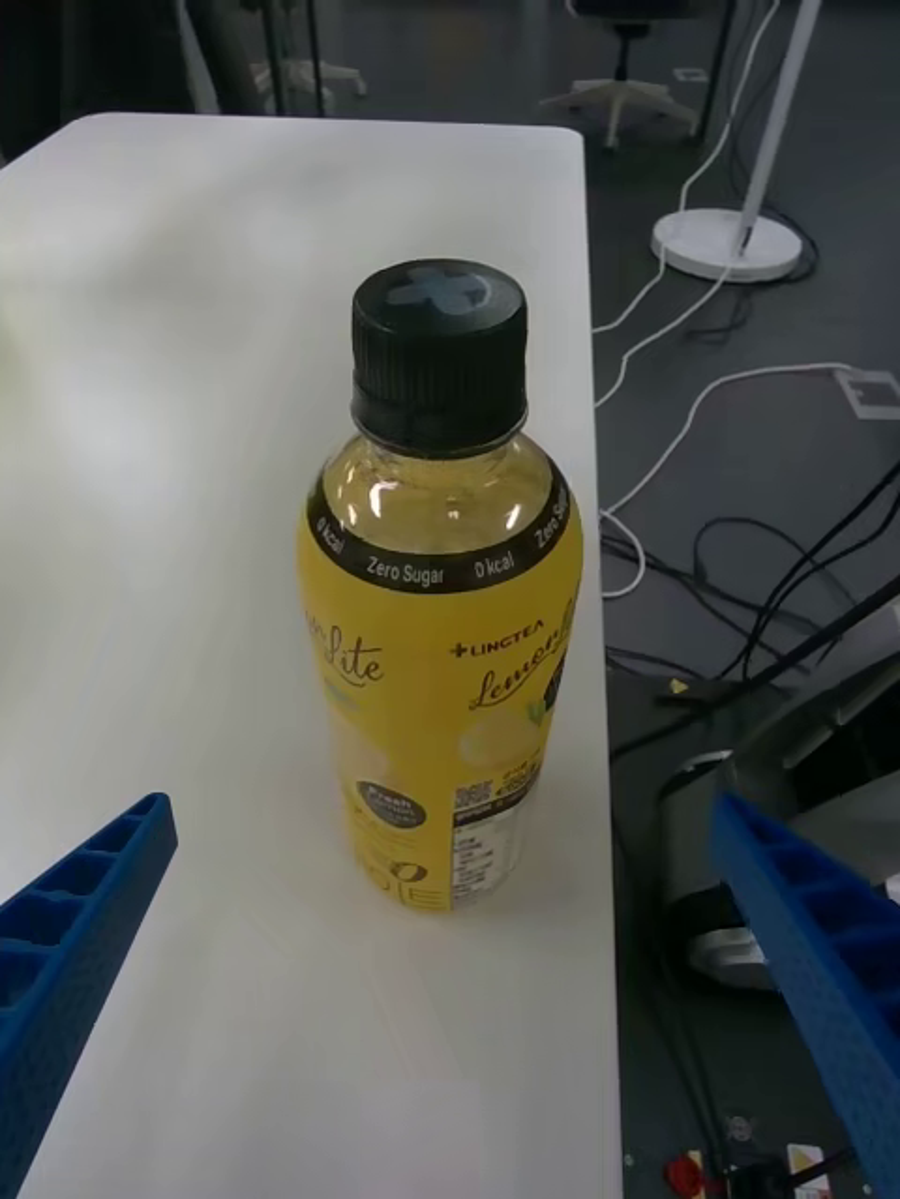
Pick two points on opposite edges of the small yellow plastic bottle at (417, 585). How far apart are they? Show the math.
True span ~ 5.7 cm
Endpoints: (300, 585), (578, 585)
Span in pixels = 578 - 300 = 278 px
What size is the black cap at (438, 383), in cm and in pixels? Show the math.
True span ~ 3.5 cm
Endpoints: (438, 259), (438, 456)
Span in pixels = 456 - 259 = 197 px
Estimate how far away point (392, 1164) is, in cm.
20.8
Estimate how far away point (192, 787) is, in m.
0.288
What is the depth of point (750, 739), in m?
0.636
